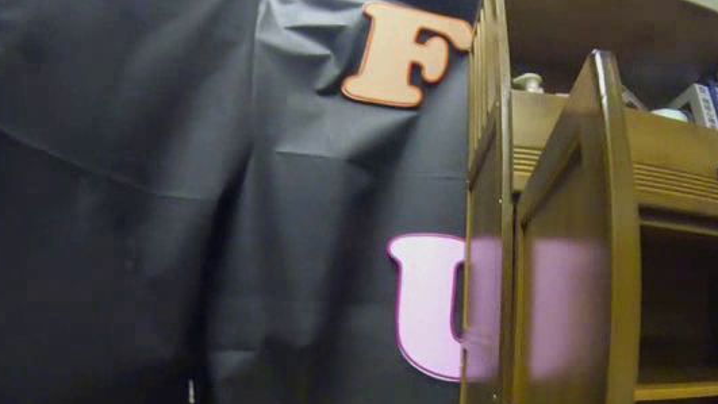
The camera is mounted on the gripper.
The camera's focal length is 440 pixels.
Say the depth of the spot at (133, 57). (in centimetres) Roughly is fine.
44 cm
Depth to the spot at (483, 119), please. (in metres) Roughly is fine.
0.60 m
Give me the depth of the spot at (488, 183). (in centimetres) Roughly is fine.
52 cm
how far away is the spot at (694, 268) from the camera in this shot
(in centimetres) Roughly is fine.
64 cm
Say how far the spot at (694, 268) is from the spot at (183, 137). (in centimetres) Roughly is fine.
89 cm
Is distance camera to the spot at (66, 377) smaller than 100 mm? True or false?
false
